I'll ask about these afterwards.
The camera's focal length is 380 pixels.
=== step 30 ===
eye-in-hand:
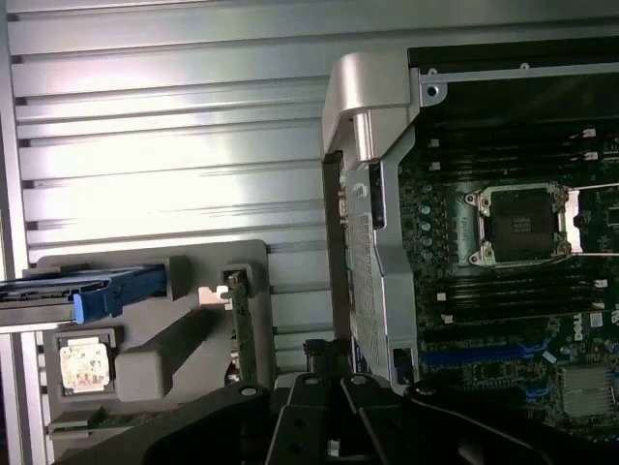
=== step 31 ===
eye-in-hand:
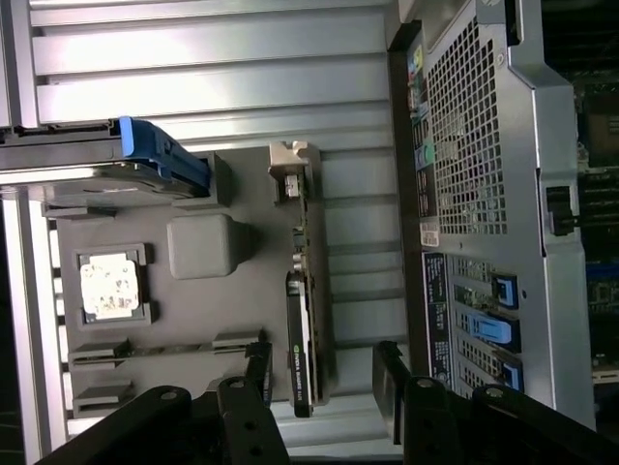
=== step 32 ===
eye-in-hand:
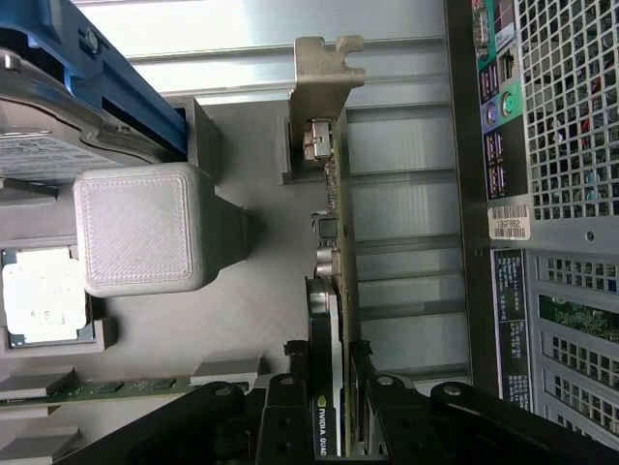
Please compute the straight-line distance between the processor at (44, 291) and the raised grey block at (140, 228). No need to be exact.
165 mm
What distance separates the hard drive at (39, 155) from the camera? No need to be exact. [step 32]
145 mm
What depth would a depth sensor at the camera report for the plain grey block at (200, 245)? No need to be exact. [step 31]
173 mm
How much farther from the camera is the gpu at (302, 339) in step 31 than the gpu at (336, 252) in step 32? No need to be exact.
82 mm
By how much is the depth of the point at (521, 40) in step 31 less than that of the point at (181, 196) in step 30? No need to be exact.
202 mm
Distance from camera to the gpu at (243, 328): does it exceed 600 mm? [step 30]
nope
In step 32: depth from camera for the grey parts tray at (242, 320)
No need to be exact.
226 mm
